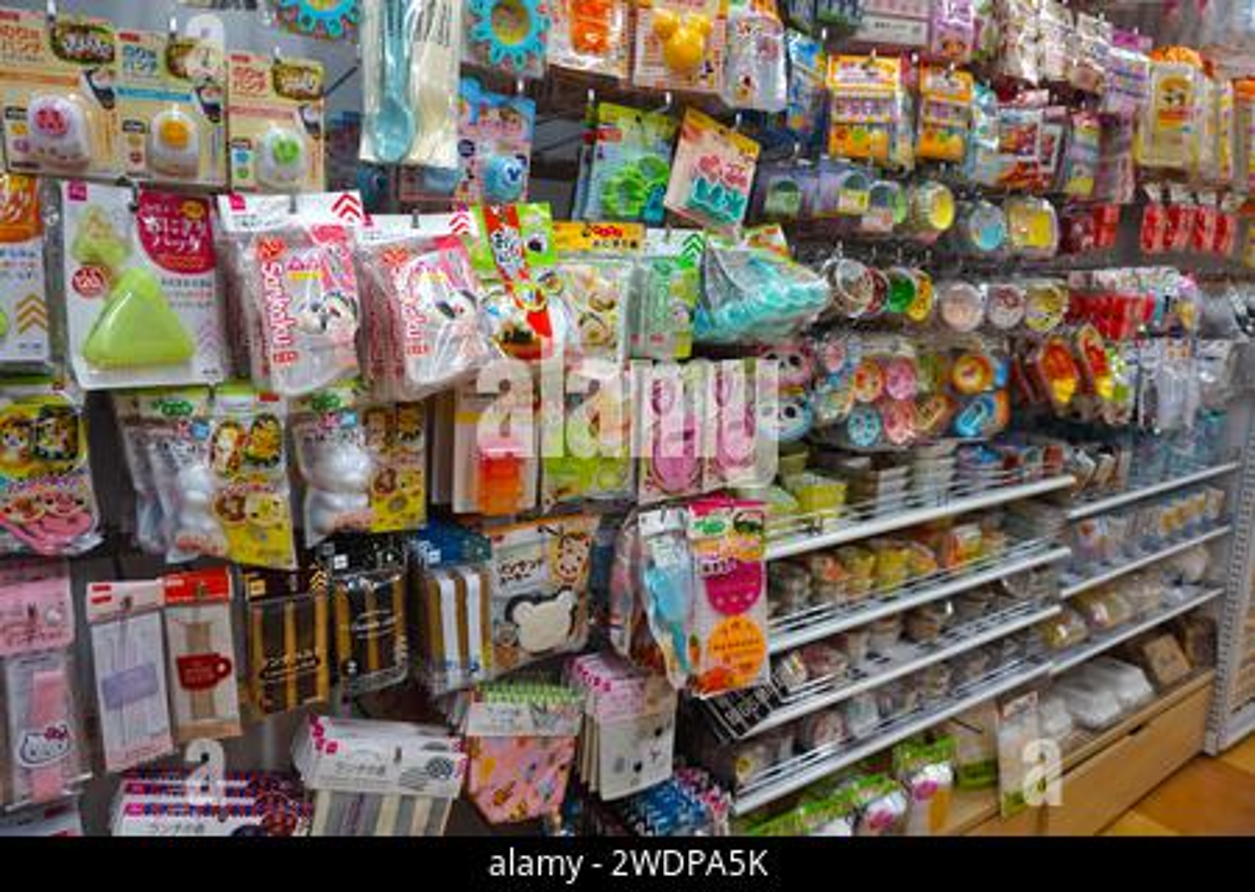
Hey, how wide's the yellow package at [171, 107]?
Options: 0.09 metres | 0.13 metres | 0.18 metres
0.09 metres
the pink package at [729, 595], width
Options: 0.33 metres | 0.08 metres | 0.16 metres
0.08 metres
Along the viewing direction, how far away is the yellow package at [171, 107]?
Options: 0.50 metres | 0.25 metres | 0.99 metres
0.99 metres
Work out how far the pink package at [729, 595] is from the yellow package at [171, 107].
Options: 2.56 metres | 0.76 metres | 0.41 metres | 1.39 metres
0.76 metres
